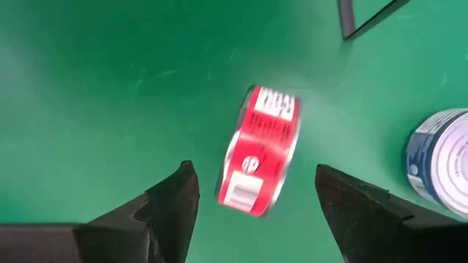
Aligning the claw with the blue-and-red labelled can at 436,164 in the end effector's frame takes 0.14 m to the right and 0.03 m down.
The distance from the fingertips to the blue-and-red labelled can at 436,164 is 0.15 m.
